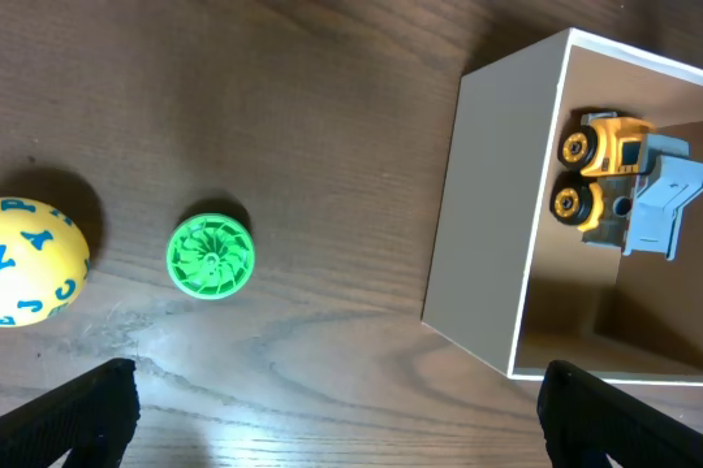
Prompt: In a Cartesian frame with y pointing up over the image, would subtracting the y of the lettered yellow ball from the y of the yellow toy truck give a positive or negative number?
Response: positive

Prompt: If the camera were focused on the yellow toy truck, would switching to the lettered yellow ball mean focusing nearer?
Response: yes

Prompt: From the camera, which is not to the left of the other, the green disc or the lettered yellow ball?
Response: the green disc

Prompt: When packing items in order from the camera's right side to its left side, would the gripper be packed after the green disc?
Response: no

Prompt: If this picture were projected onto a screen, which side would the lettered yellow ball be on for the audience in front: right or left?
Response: left

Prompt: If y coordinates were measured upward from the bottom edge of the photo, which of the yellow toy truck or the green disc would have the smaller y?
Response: the green disc

